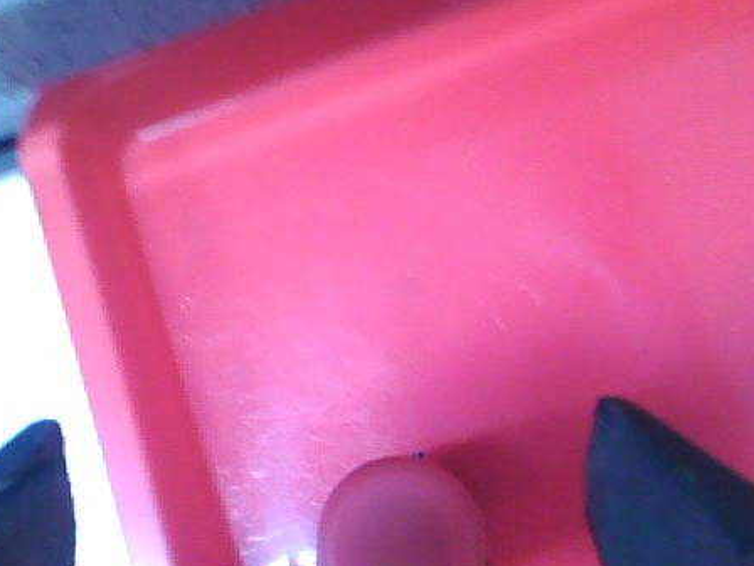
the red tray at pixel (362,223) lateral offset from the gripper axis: Right by 1 centimetre.
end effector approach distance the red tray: 17 centimetres.
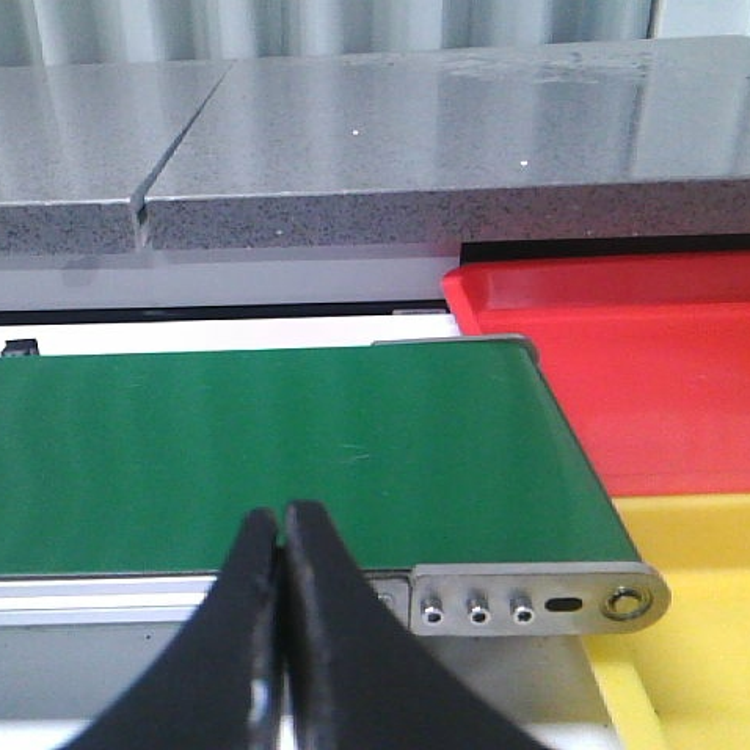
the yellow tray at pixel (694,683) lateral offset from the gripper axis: Right by 15 centimetres.
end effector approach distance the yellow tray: 13 centimetres.
